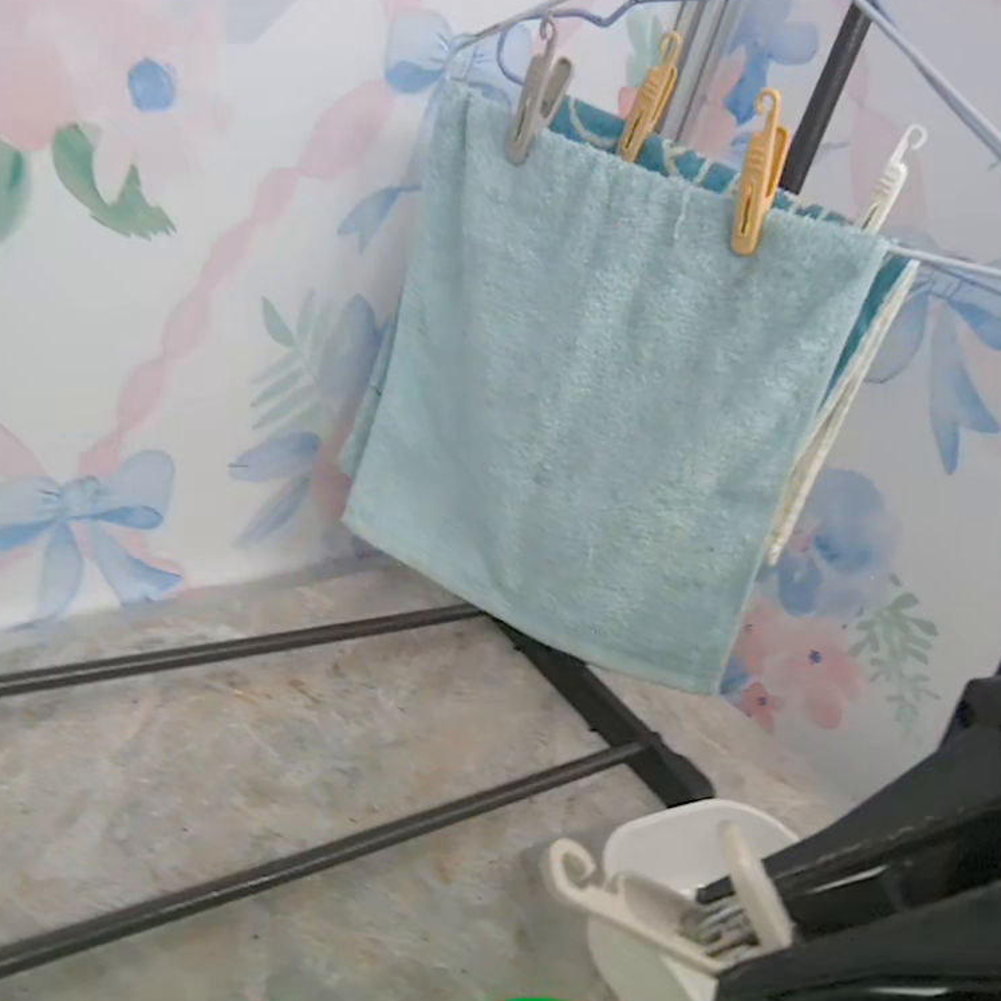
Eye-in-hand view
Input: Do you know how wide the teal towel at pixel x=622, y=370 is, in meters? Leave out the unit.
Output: 0.289
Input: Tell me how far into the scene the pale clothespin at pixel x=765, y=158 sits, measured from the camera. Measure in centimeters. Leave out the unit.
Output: 47.1
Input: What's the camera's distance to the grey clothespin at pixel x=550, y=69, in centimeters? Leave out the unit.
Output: 53.3
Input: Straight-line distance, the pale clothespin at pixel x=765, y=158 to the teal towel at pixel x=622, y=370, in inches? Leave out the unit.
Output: 5.3
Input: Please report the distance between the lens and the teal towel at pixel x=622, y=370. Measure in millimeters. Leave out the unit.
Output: 557
